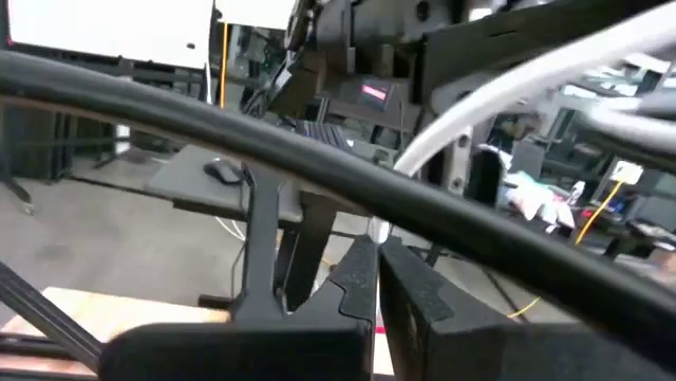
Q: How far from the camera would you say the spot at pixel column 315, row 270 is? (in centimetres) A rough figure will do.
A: 90
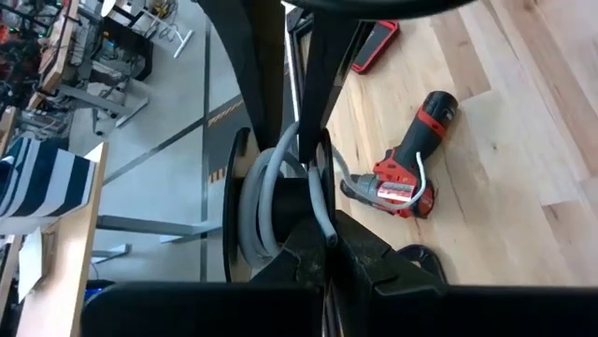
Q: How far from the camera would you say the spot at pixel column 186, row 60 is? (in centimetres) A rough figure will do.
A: 296
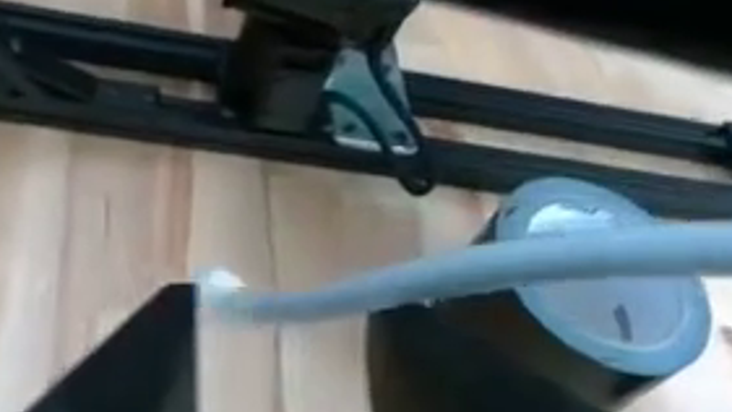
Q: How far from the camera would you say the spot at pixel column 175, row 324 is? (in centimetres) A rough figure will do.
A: 9
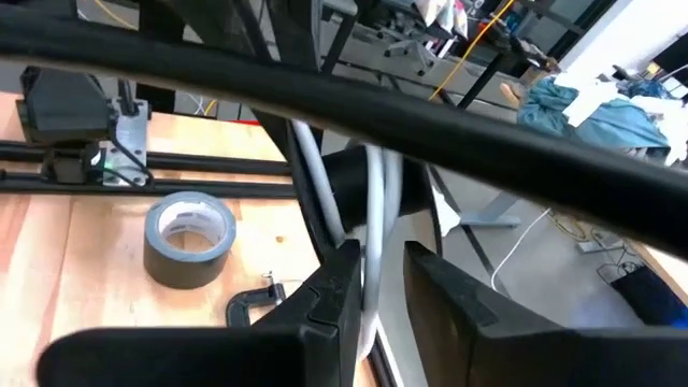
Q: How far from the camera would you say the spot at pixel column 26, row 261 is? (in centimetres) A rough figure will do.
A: 39
